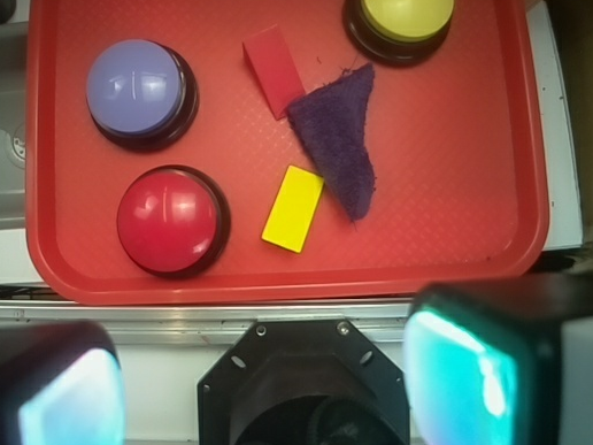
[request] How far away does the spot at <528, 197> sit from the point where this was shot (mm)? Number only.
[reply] 310
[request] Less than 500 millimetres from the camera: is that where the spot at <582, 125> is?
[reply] Yes
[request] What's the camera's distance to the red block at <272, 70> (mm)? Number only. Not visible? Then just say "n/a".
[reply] 283
